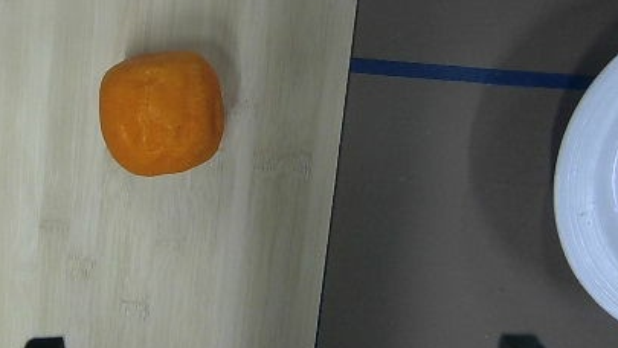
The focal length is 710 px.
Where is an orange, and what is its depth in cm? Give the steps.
Position in the image: (160, 104)
Edge pixels: (100, 120), (221, 106)
Size in the image = √((221 − 100)² + (120 − 106)²) = 122 px
Actual size ≈ 6.9 cm
Depth = focal length × actual size ÷ size in the image = 710 × 6.9 ÷ 122 = 40.2 cm
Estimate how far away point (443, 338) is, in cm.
49.0
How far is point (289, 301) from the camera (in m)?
0.475
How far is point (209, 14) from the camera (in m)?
0.447
